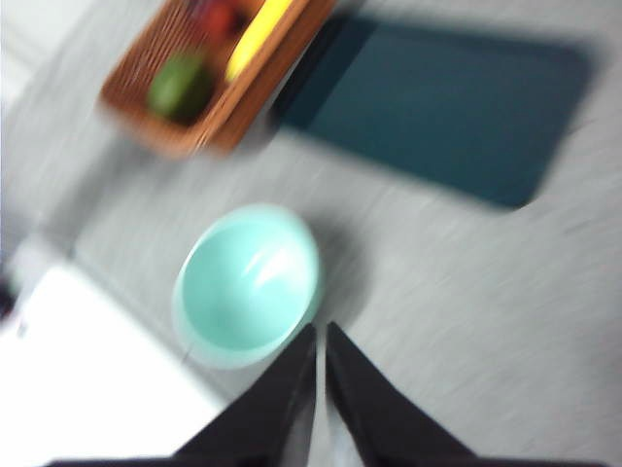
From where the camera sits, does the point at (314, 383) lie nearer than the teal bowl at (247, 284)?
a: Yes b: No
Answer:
a
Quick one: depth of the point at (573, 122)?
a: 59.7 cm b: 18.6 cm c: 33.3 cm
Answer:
c
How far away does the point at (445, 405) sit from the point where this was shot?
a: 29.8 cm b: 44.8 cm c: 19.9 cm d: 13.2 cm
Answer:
a
